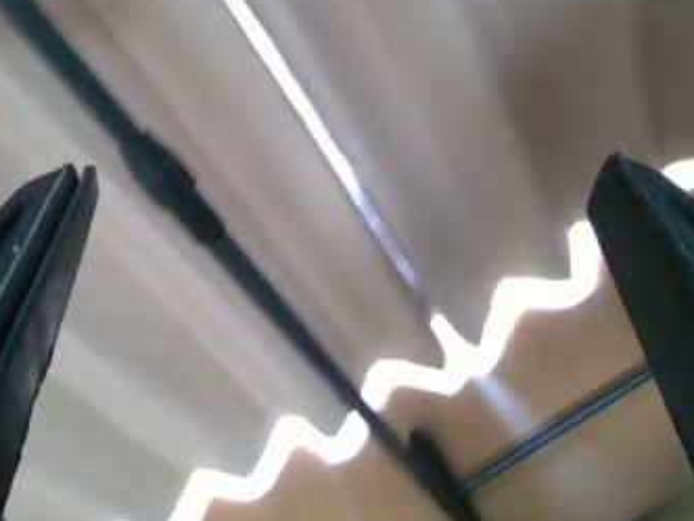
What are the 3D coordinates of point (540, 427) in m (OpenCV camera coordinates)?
(0.284, 0.246, 1.048)

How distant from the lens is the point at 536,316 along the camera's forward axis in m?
1.143

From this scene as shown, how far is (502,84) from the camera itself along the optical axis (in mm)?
791

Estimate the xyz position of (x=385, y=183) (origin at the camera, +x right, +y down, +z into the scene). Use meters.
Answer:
(0.045, -0.093, 0.809)

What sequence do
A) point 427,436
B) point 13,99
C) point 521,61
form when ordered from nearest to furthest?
point 13,99 < point 521,61 < point 427,436

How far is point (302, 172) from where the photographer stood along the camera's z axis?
74.3cm

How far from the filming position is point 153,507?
3.476ft

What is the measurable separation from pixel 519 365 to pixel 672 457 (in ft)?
0.793

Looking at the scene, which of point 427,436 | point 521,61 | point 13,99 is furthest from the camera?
point 427,436

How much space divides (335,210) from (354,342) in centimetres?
26.6

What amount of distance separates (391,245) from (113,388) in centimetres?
39.8

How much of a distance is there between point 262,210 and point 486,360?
529 millimetres

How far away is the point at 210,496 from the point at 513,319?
22.34 inches

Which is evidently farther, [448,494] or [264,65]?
[448,494]

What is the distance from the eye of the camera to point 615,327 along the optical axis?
1.093m

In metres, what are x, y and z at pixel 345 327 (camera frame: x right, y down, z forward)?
(-0.003, 0.093, 0.971)

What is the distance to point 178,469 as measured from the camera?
101.7 centimetres

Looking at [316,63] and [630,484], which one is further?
[630,484]

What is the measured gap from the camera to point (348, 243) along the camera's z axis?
2.774ft

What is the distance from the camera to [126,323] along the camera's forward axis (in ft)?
2.585

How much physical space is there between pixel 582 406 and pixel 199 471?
0.580 metres

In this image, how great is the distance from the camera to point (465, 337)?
110.2 cm
